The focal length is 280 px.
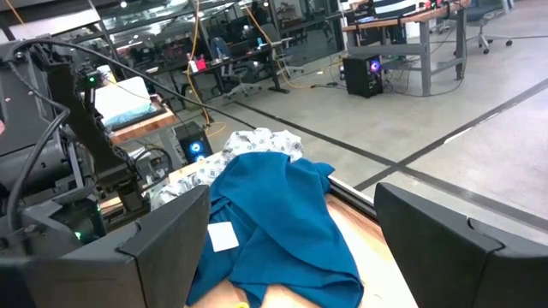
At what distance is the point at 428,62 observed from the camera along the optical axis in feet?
9.638

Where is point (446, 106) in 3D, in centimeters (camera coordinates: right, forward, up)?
(171.0, 271.6, 47.2)

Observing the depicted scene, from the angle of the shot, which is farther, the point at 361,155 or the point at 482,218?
the point at 361,155

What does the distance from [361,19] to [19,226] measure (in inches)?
150.32

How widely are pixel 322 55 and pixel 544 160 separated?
3.976 metres

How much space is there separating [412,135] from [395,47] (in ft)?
4.228

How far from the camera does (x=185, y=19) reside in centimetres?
453.4

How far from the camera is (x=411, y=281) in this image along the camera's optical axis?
8.7 cm

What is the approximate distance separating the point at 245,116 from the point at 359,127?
6.174 feet

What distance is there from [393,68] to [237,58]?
82.95 inches

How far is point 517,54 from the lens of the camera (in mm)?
3414

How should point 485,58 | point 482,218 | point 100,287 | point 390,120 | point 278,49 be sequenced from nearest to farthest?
point 100,287 → point 482,218 → point 390,120 → point 485,58 → point 278,49

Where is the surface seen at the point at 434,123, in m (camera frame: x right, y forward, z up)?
(1.460, 2.494, 0.279)

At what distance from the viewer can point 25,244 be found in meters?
0.220

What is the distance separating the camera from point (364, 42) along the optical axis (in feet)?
11.625

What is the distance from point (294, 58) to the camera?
500.9cm

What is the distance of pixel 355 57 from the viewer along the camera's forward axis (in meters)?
3.372

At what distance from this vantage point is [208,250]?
42.8cm

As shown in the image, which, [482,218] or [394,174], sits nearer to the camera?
[482,218]

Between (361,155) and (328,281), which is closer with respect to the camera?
(328,281)

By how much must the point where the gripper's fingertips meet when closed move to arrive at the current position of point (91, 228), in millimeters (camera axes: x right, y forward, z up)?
(-199, 179, -58)

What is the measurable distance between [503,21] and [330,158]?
382.6 centimetres

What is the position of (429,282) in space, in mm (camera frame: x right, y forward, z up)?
(45, 79, -37)

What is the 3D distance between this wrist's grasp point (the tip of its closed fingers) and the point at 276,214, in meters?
0.356

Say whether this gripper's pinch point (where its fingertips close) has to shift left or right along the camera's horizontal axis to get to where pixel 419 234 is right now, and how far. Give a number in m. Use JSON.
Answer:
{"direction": "right", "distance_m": 0.033}

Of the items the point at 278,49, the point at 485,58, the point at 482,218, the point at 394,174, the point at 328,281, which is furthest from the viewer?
the point at 278,49

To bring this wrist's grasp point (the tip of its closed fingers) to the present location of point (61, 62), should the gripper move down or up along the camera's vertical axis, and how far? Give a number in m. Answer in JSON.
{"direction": "up", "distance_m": 0.164}
